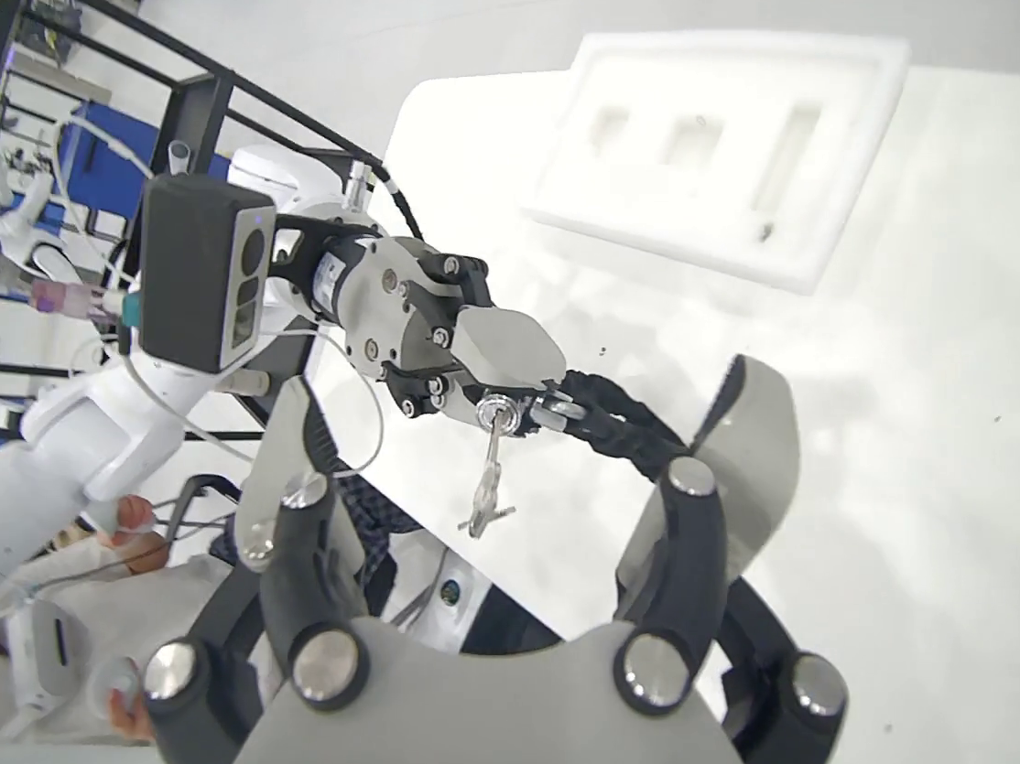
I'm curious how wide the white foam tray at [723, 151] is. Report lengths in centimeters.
21.6 cm
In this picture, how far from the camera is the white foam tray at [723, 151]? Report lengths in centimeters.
38.6 cm
